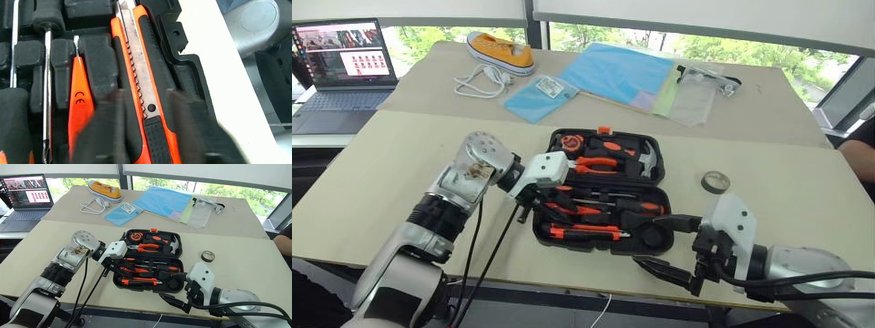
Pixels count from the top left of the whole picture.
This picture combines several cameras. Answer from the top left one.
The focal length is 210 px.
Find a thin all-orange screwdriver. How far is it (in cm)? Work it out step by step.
Location: (80, 100)
Endpoints: (70, 97), (92, 98)
Span in the image = sqrt((92 - 70)^2 + (98 - 97)^2) = 22 px
Real span: about 1.3 cm
Depth = focal length * real span / span in the image = 210 * 1.3 / 22 = 12.4 cm
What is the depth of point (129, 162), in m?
0.120
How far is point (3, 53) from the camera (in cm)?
13.7
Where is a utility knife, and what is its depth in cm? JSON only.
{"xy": [143, 80], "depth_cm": 14.0}
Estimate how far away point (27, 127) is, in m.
0.123
